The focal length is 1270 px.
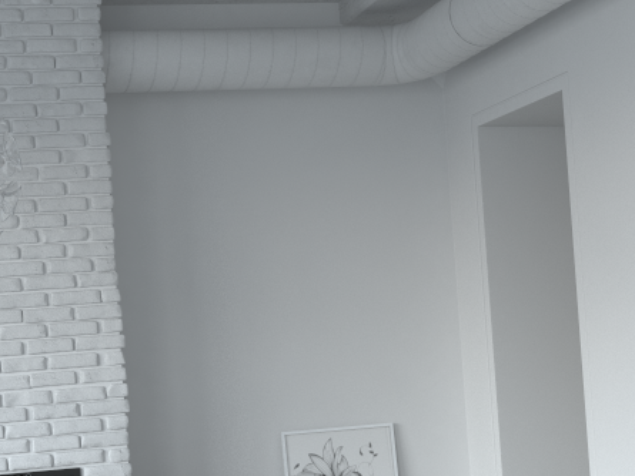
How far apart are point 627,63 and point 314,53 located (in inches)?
68.4

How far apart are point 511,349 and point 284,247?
1.33 m

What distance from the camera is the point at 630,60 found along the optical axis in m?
5.41

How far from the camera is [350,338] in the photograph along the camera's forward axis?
6.98m

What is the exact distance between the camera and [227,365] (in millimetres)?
6768

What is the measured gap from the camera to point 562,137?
7.01 m

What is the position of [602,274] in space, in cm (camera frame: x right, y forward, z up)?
(124, 567, -16)

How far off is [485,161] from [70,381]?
251 cm

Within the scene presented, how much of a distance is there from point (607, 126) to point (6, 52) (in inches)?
109

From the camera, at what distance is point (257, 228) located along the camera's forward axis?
6.89 m

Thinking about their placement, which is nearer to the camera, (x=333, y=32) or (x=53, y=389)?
(x=53, y=389)

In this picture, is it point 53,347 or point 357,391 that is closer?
point 53,347

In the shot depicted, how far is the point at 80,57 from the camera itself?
20.0ft

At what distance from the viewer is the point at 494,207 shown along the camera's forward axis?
686cm

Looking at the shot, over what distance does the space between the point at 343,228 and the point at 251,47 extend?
3.84ft

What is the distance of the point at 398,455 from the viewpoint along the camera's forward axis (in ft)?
23.0

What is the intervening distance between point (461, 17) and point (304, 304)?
1.83 meters

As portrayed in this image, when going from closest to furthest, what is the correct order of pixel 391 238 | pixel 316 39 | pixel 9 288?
pixel 9 288 → pixel 316 39 → pixel 391 238

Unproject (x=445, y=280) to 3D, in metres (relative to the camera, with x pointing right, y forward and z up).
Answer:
(0.72, 7.18, -0.24)

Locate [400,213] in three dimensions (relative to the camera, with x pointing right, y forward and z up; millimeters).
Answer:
(456, 7132, 136)

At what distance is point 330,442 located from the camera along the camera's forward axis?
22.5 ft

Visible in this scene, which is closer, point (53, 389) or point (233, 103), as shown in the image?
point (53, 389)

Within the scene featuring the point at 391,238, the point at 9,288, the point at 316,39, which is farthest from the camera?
the point at 391,238
